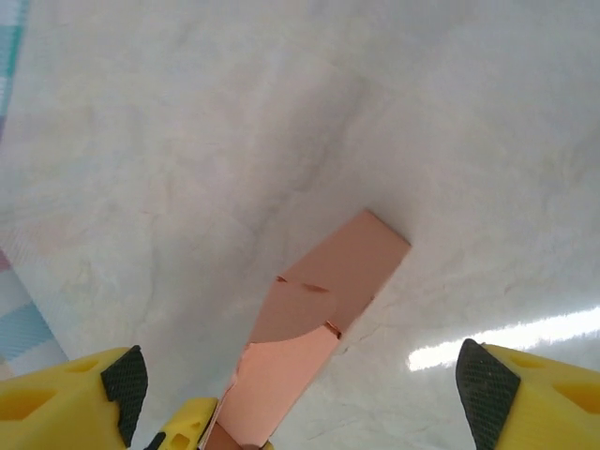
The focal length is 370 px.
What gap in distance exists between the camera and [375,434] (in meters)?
0.32

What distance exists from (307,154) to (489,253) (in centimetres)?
13.3

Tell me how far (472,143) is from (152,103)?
0.27 meters

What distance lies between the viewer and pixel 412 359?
0.27m

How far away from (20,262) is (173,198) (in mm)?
531

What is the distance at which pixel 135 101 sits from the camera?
1.144 feet

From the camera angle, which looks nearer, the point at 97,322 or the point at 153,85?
the point at 153,85

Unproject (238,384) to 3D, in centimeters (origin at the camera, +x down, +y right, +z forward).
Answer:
(9.2, -3.3, 21.2)

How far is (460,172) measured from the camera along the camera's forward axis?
8.25 inches

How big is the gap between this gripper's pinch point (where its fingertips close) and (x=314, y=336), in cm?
7.7

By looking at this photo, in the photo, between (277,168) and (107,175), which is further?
(107,175)

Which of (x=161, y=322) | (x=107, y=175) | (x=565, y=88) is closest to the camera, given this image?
(x=565, y=88)

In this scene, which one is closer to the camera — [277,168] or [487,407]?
[487,407]

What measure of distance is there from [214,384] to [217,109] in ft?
1.06

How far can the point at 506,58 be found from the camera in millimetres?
180

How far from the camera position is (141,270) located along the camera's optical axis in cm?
44.8

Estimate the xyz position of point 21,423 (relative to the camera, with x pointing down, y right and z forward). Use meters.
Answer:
(0.031, -0.044, 0.058)

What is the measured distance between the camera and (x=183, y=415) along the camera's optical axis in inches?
9.74

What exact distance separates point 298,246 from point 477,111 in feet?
0.52

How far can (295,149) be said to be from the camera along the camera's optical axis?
0.27 m

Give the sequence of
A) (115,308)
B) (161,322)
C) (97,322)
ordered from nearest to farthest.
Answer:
(161,322)
(115,308)
(97,322)

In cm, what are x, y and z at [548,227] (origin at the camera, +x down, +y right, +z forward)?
(0.1, 13.4, 19.4)

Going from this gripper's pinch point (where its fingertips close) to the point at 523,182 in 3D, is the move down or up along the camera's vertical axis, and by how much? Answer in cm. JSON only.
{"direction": "up", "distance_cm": 5.8}

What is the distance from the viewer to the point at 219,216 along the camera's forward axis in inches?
13.21

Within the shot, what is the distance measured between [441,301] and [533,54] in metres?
0.15

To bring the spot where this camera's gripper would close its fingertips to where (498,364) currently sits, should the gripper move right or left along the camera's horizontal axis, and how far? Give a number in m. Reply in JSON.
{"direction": "right", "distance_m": 0.040}

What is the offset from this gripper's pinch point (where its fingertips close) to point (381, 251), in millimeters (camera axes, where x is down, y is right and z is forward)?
(-20, 49, 125)
